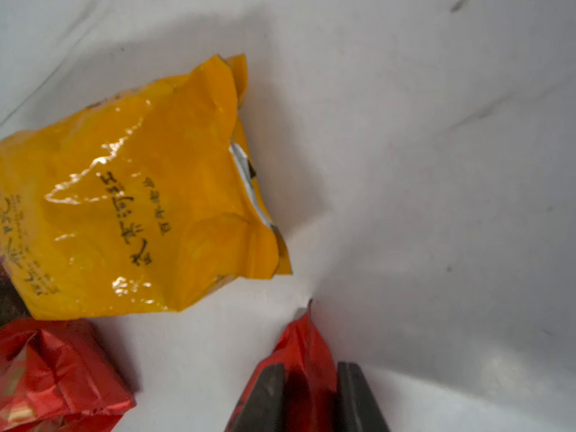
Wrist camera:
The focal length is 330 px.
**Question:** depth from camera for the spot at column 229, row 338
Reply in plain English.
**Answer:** Roughly 12.5cm from the viewpoint.

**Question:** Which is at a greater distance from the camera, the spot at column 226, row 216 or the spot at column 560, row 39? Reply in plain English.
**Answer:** The farther one is the spot at column 226, row 216.

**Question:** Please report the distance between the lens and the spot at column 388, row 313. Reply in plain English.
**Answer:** 9.3cm from the camera.

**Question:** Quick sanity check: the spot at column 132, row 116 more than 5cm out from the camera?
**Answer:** yes

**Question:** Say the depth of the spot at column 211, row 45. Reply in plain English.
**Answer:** Maybe 9.3cm.

